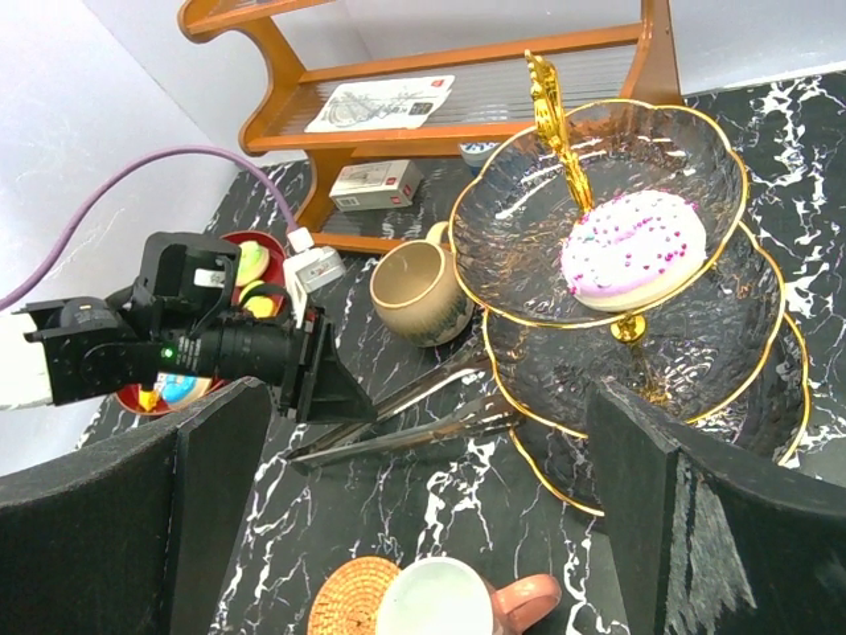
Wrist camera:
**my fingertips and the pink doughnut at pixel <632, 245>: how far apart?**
151 mm

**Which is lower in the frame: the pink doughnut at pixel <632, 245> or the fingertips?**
The fingertips

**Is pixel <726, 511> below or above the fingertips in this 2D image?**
Below

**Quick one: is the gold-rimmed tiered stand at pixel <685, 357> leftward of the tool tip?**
Nope

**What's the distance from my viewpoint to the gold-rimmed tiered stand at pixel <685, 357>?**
368 mm

